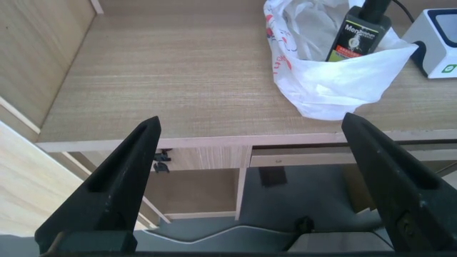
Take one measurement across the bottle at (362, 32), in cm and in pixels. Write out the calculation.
Actual size ≈ 5.9 cm
Edges: (342, 23), (380, 40)
Apparent size = √((380 - 342)² + (40 - 23)²) = 42 px
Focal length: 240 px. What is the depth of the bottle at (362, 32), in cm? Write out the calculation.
Distance = focal length · actual size / apparent size = 240 · 5.9 / 42 = 33.7 cm
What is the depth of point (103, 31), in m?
0.464
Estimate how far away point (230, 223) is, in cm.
93.6
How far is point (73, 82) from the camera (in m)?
0.390
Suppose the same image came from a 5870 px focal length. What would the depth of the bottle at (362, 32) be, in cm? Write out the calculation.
Distance = focal length · actual size / apparent size = 5870 · 5.9 / 42 = 824.6 cm
